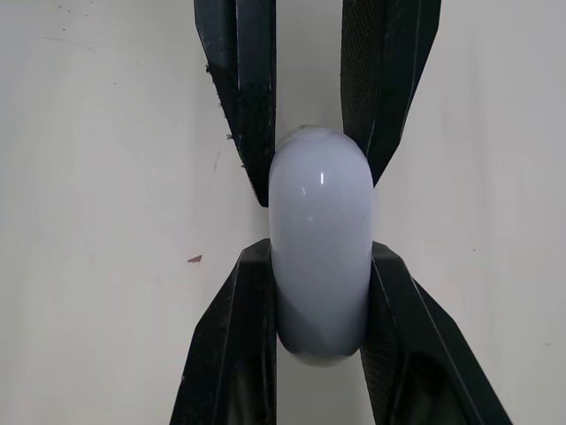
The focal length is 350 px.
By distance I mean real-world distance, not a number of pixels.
How far is it from the point at (392, 122) over to the point at (341, 343)? Round it.
approx. 5 centimeters
How far back from the point at (391, 404) is the point at (462, 132) along the optical axis? Round it.
approx. 13 centimeters
Distance of the point at (214, 199) from the lens? Round it.
approx. 17 centimeters
I want to know how far the point at (344, 303) is from the camera. Round it.
approx. 7 centimeters
